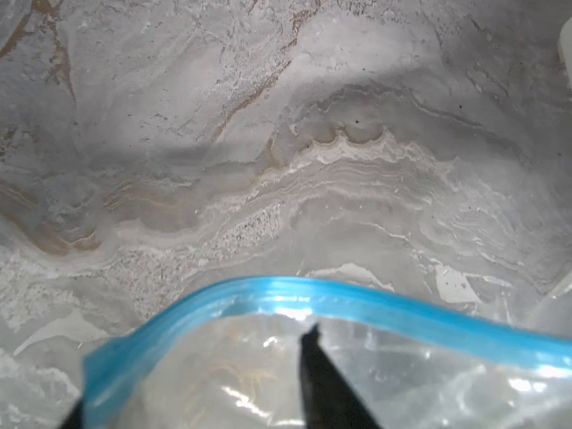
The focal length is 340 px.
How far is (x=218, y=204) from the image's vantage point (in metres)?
0.174

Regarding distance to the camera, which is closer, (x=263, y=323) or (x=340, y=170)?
(x=263, y=323)

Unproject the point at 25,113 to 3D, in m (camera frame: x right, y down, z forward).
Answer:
(-0.122, -0.043, 0.133)

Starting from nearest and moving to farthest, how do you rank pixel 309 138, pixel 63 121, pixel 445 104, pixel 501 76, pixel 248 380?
pixel 63 121, pixel 248 380, pixel 309 138, pixel 445 104, pixel 501 76

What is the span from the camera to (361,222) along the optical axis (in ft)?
0.695

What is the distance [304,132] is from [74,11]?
138 millimetres

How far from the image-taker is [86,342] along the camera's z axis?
14.5 centimetres

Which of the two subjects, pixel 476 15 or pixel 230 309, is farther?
pixel 476 15

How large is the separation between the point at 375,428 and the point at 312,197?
13.1 centimetres

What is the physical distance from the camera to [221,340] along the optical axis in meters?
0.170

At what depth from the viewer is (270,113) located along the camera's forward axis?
188 mm

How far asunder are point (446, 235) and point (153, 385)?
0.190 m

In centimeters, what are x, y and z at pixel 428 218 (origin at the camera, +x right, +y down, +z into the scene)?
(8.6, 0.0, 23.3)

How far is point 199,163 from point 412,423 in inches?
7.01

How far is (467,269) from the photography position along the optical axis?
0.244 m

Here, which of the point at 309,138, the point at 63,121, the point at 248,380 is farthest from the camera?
the point at 309,138

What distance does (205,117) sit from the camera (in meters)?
0.172

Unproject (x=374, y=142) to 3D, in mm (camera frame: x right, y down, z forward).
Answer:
(52, -43, 218)

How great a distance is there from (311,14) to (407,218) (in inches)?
5.21

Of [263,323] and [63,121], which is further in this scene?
[263,323]

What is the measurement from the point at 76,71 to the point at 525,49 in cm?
32.0

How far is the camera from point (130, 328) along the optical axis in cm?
15.4

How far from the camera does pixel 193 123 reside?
0.553 ft
